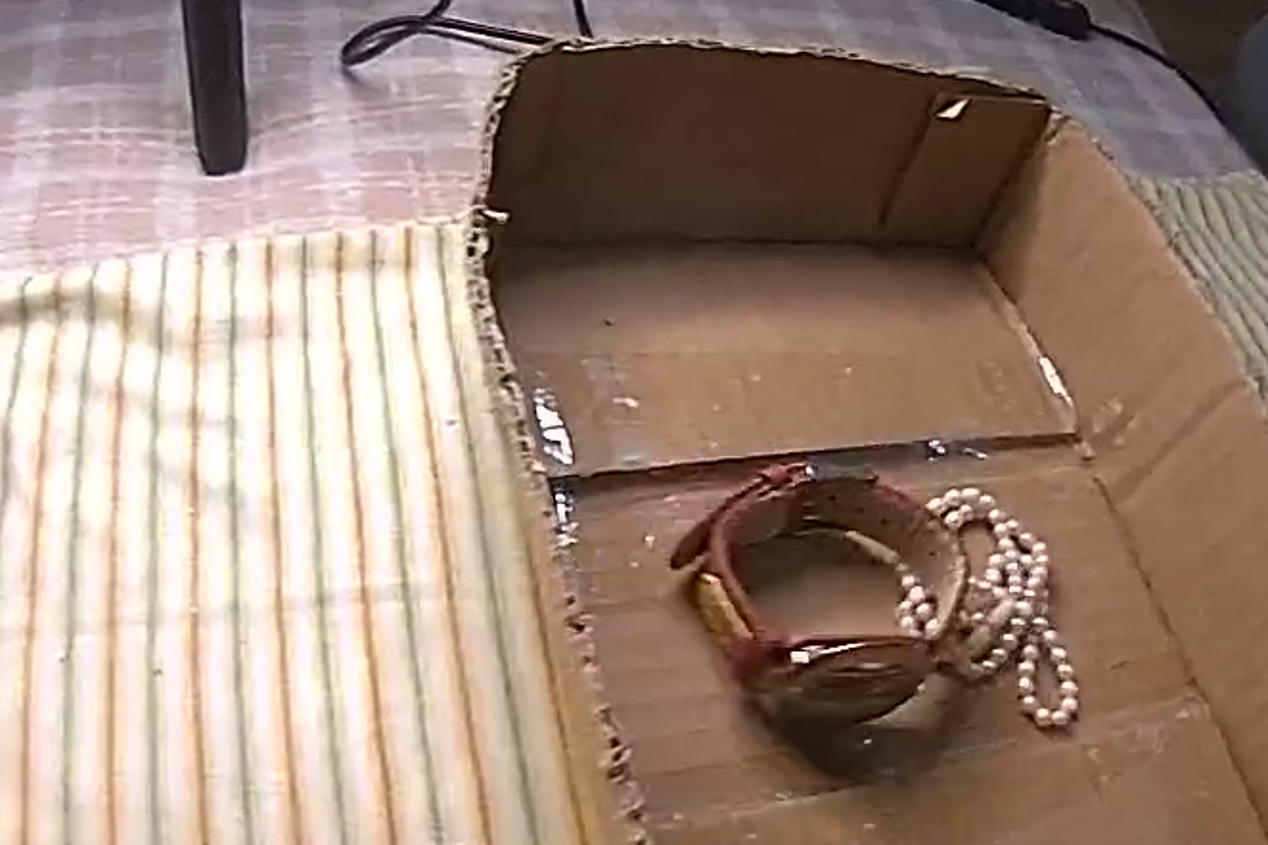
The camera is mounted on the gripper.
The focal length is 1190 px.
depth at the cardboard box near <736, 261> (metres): 0.319
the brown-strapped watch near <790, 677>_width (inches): 2.3
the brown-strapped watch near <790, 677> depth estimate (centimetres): 23.5
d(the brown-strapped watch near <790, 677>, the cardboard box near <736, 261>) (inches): 5.4
